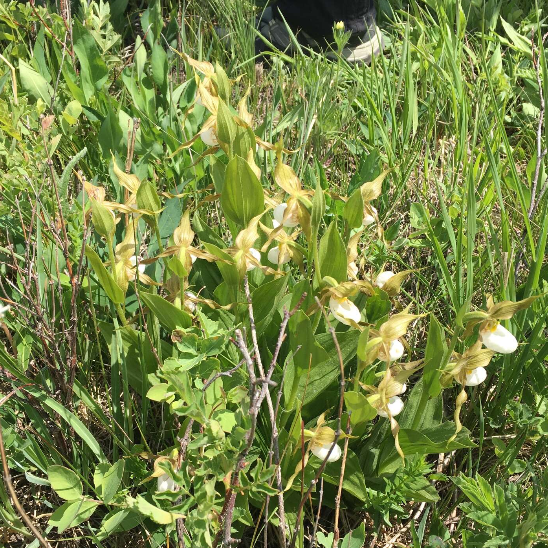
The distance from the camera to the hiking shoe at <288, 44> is 158.4 centimeters.
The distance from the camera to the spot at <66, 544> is 89.3 centimeters.
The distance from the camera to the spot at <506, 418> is 95.6 centimeters.
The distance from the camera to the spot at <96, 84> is 119.7 centimeters.
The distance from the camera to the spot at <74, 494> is 80.6 centimeters.
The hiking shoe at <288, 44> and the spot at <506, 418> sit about 89.1 centimeters from each other.
